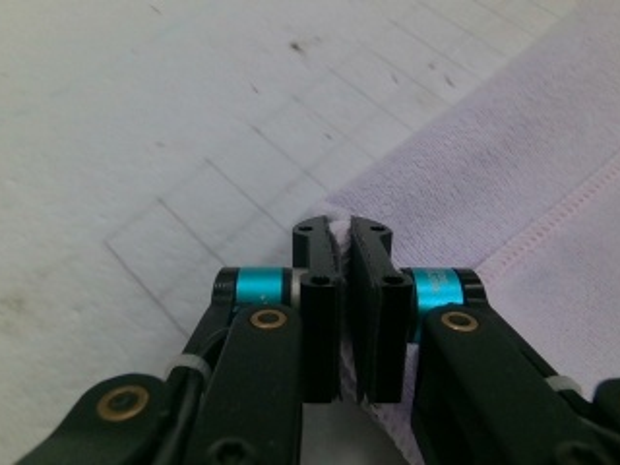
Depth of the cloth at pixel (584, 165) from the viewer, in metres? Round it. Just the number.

0.14

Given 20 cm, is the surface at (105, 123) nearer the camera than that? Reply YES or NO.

YES.

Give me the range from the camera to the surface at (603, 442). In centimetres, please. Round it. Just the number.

5

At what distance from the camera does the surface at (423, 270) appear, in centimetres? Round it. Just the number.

9

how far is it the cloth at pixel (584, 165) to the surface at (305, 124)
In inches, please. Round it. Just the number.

4

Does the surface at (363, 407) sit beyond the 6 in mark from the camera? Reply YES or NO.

NO.

